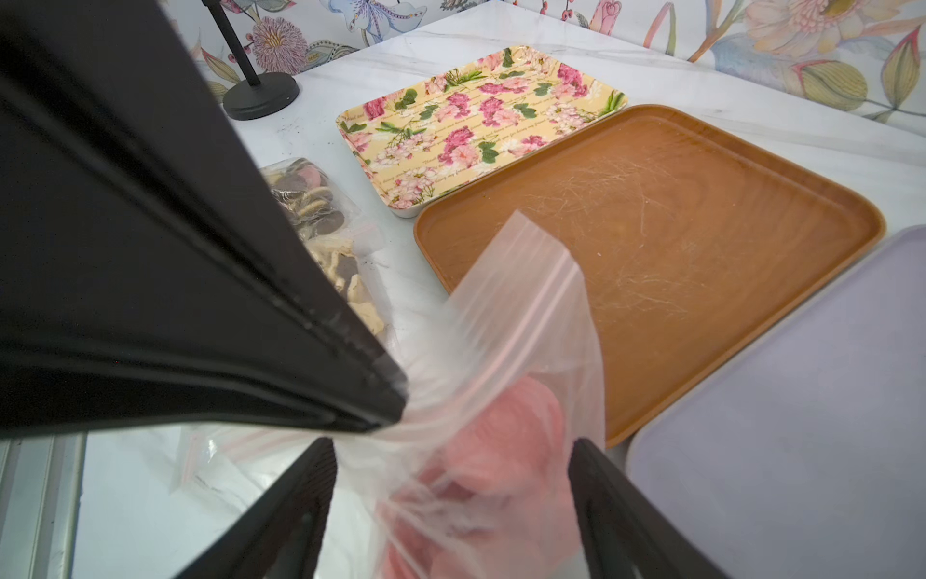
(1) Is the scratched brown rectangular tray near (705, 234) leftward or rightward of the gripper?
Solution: Should be right.
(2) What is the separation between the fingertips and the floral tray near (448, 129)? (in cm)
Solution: About 36.3 centimetres from the floral tray near (448, 129).
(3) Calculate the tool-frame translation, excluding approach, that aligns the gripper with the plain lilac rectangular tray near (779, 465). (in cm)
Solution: Go 16.7 centimetres to the right and 6.7 centimetres down.
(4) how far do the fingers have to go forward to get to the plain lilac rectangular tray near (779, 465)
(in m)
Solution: 0.047 metres along the approach axis.
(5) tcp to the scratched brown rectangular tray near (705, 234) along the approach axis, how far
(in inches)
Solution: 7.2 inches more.
